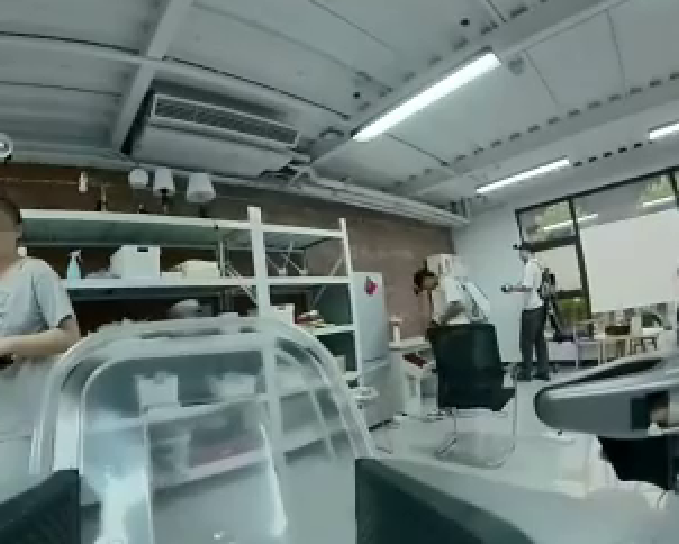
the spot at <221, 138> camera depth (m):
2.47
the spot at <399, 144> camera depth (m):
3.76
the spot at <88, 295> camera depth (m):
1.87
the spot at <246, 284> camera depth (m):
2.31
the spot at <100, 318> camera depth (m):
1.98
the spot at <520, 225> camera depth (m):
5.92
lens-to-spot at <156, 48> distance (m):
1.55
